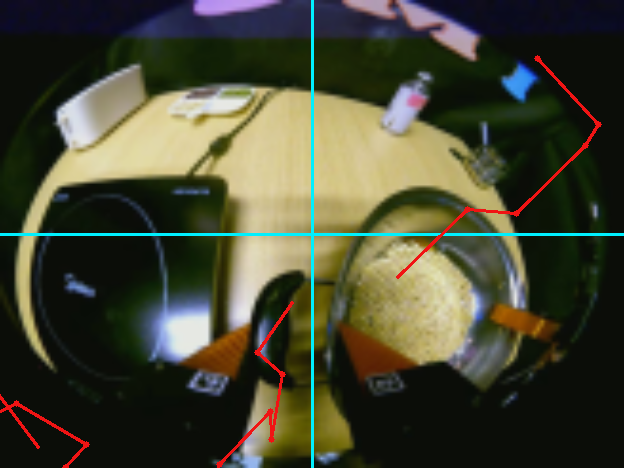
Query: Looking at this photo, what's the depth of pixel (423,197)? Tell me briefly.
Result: From the lens, pixel (423,197) is about 16.8 cm away.
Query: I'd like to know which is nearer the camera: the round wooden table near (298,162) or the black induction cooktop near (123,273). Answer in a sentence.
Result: Between the round wooden table near (298,162) and the black induction cooktop near (123,273), the lens is nearest to the black induction cooktop.
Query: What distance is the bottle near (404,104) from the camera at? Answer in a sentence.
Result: The range from the camera to the bottle near (404,104) is 28.7 cm.
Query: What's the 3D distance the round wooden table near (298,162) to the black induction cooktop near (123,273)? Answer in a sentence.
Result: The distance from the round wooden table near (298,162) to the black induction cooktop near (123,273) is 24.1 cm.
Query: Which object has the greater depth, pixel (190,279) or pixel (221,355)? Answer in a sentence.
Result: Of pixel (190,279) and pixel (221,355), the more distant from the viewpoint is pixel (190,279).
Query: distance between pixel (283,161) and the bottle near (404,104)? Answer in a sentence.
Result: The real-world distance between pixel (283,161) and the bottle near (404,104) is approximately 27.3 cm.
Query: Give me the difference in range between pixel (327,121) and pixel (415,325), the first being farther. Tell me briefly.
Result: The extra depth of pixel (327,121) over pixel (415,325) is 16.1 cm.
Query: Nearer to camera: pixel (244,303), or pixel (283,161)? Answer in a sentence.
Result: Of pixel (244,303) and pixel (283,161), the one in front from the camera's view is pixel (244,303).
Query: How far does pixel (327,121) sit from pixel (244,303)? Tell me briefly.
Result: Straight-line distance, pixel (244,303) to pixel (327,121): 35.5 cm.
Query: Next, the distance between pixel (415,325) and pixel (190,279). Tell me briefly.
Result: Straight-line distance, pixel (415,325) to pixel (190,279): 20.4 cm.
